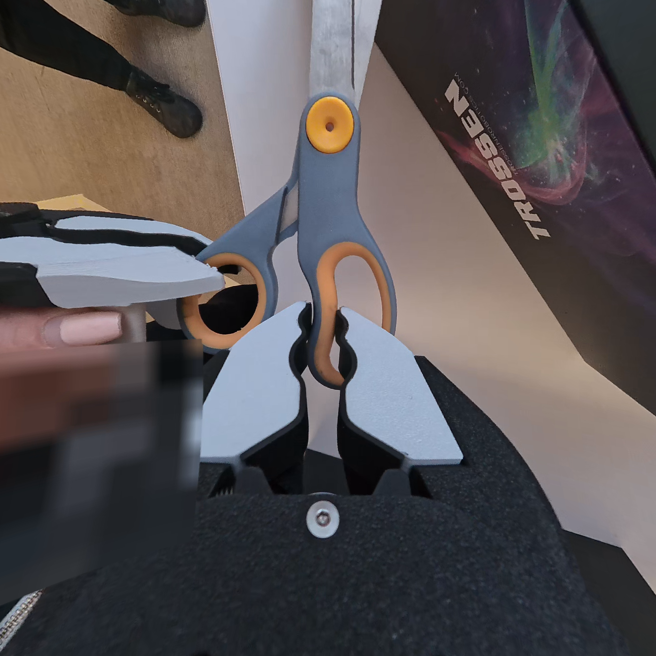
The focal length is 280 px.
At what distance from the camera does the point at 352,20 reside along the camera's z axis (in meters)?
0.09

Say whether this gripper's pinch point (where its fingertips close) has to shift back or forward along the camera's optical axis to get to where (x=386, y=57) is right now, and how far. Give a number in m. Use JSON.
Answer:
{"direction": "forward", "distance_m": 0.115}

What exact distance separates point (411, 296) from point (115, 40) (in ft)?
4.49

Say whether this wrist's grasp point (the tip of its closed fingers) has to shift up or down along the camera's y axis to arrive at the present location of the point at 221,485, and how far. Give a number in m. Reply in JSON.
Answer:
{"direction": "down", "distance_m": 0.043}

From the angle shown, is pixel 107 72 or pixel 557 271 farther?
pixel 107 72

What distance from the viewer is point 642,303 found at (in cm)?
15.4

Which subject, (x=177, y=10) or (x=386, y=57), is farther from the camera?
(x=177, y=10)

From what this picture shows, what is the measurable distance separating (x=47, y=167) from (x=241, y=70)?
141.3cm

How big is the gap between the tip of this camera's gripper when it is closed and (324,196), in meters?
0.05

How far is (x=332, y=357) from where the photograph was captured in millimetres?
327

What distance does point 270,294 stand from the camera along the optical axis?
0.409 ft

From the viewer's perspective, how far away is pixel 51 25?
0.64 metres

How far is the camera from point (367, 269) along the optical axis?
13.34 inches

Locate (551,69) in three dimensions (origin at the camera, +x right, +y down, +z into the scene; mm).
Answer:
(88, -101, 108)

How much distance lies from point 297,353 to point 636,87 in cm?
14.2

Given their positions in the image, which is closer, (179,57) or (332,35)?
(332,35)

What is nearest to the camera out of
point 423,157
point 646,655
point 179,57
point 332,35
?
point 332,35

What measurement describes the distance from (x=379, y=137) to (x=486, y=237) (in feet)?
0.52

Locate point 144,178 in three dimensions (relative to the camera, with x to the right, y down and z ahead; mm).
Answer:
(-722, -588, 1083)

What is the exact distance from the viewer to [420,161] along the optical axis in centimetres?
28.7

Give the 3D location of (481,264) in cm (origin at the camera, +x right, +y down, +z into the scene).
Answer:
(17.6, -7.3, 31.5)

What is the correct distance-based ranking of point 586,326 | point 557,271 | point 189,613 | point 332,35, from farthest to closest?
point 586,326
point 557,271
point 332,35
point 189,613

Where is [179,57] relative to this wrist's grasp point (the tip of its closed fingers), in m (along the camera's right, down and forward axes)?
(-0.491, -0.889, 0.773)

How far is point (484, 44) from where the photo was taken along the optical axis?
5.14 inches

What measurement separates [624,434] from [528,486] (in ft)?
1.55

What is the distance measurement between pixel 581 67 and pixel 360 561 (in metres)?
0.16

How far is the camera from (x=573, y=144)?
123 mm
